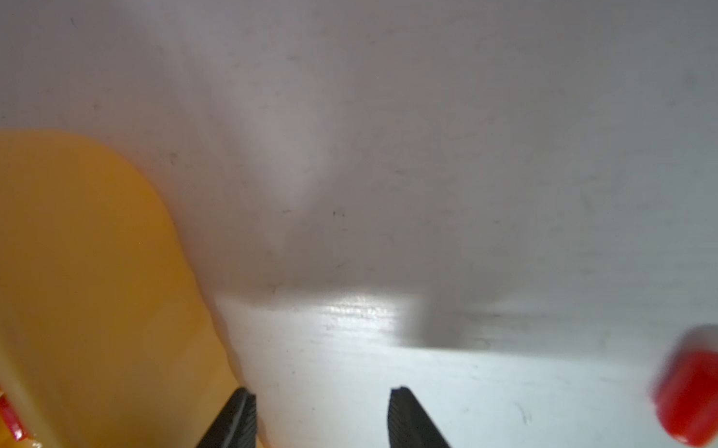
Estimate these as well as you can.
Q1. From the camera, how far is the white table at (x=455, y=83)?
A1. Approximately 86mm.

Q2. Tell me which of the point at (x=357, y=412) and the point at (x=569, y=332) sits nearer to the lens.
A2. The nearer one is the point at (x=569, y=332).

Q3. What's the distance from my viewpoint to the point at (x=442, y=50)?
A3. 83mm from the camera.

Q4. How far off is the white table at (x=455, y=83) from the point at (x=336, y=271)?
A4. Somewhere around 61mm.

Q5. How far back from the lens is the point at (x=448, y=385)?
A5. Its depth is about 115mm.

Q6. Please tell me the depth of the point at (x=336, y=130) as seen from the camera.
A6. Estimated at 92mm.

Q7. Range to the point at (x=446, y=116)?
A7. It's about 88mm away.

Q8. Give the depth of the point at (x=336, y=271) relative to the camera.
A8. 107mm, roughly.

